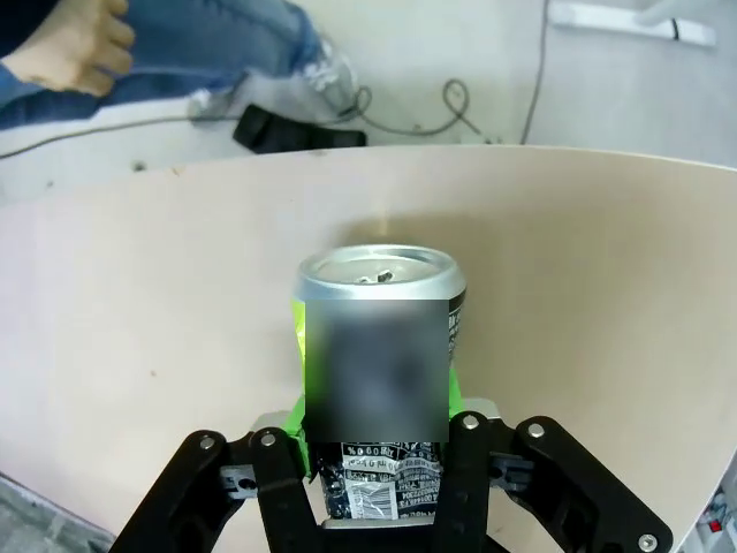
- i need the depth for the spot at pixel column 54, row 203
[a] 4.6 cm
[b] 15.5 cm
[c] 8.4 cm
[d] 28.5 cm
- [b] 15.5 cm
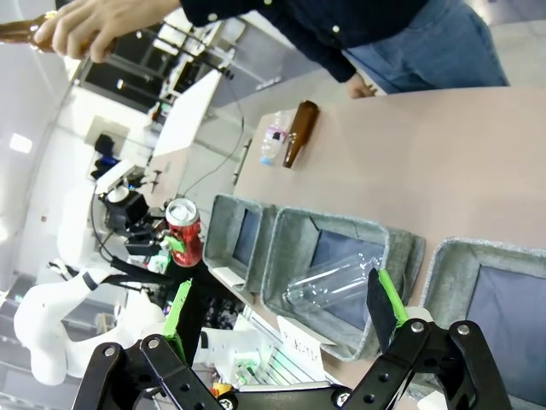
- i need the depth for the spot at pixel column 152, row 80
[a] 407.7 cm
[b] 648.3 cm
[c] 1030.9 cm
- [a] 407.7 cm
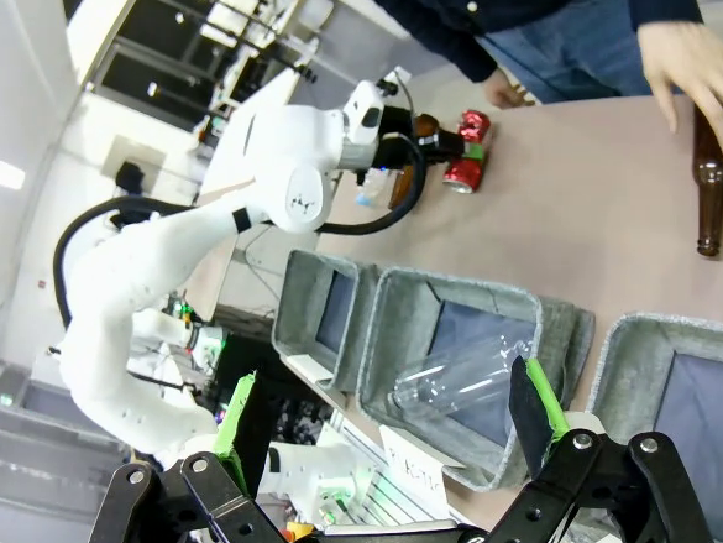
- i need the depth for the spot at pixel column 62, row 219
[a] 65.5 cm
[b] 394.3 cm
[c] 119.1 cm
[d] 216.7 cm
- [b] 394.3 cm
